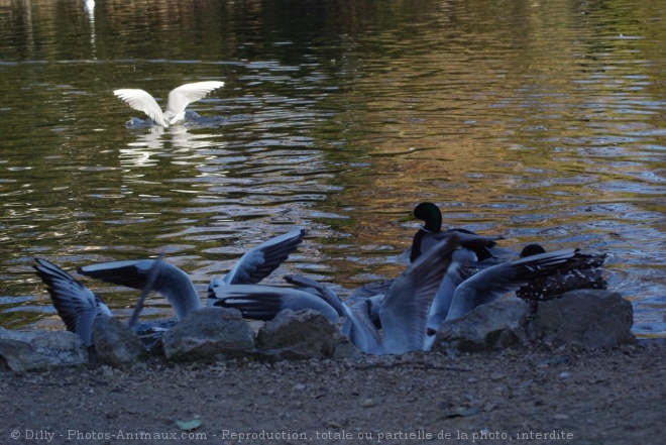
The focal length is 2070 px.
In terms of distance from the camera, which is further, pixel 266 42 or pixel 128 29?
pixel 128 29

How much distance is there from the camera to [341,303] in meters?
12.9

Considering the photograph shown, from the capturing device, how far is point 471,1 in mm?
79181

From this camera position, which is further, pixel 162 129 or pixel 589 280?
pixel 162 129

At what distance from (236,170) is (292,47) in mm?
27092

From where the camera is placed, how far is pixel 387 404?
34.0 ft

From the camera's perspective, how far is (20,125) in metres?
34.1

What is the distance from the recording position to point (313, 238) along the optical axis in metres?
19.7

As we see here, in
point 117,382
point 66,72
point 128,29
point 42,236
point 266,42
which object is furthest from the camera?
point 128,29

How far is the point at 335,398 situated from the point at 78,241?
982 centimetres

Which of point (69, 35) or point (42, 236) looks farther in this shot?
point (69, 35)

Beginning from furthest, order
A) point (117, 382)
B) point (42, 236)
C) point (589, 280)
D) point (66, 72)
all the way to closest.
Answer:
point (66, 72), point (42, 236), point (589, 280), point (117, 382)

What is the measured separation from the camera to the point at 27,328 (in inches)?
614

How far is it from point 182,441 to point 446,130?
20.6m

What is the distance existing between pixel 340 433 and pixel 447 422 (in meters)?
0.51

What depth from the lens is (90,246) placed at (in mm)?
19709

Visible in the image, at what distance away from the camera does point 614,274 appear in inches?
663

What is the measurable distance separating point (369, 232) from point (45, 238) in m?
3.21

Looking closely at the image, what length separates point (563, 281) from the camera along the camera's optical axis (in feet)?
47.0

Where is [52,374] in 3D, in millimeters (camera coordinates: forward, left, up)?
(11689, 1581, -861)

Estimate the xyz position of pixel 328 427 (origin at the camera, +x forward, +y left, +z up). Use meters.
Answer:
(9.88, 0.02, -0.98)

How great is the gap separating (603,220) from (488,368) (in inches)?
359

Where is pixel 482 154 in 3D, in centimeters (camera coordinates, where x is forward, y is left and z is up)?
(2676, -194, 87)
